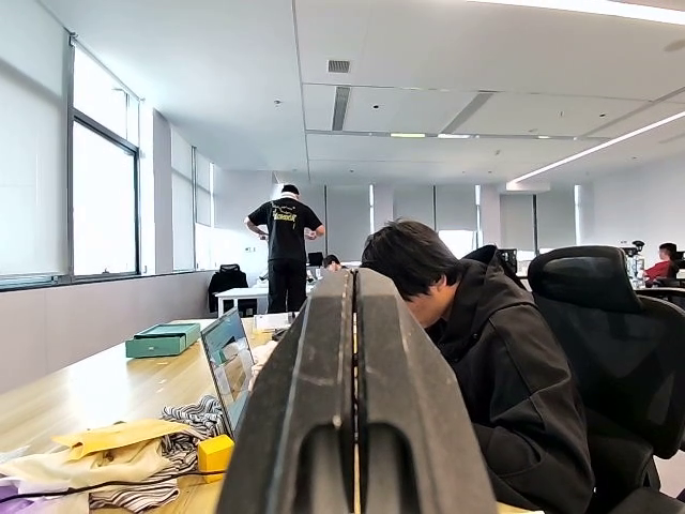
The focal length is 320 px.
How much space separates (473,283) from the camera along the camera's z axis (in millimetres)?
738

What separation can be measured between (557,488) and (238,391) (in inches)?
20.95

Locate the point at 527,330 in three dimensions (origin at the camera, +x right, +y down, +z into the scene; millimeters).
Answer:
(337, 115, 615)

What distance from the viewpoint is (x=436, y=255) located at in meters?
0.742

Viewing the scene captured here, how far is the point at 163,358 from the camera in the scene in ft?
3.646

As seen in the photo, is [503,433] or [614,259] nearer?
[503,433]

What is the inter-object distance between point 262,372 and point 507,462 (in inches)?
20.73

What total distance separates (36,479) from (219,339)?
0.982ft

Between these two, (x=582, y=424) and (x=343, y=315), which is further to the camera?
(x=582, y=424)

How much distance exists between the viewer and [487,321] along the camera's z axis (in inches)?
25.22

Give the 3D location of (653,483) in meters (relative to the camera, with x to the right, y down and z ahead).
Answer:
(0.666, 0.468, 0.689)

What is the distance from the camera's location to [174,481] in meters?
0.471

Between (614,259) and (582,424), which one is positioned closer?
(582,424)

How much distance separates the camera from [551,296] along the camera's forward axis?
846 millimetres

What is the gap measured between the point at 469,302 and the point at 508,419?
261mm

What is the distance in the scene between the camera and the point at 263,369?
2.47 inches

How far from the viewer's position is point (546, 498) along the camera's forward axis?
0.429 metres

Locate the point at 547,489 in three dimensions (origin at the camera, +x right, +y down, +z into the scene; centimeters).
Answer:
(26.6, 29.4, 43.2)

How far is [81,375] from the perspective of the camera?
932 millimetres

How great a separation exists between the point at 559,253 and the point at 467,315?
370 mm

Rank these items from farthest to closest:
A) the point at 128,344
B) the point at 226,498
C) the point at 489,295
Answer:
the point at 128,344
the point at 489,295
the point at 226,498

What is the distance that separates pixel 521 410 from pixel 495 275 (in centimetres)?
33.6

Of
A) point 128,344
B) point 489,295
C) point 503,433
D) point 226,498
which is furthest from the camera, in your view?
point 128,344
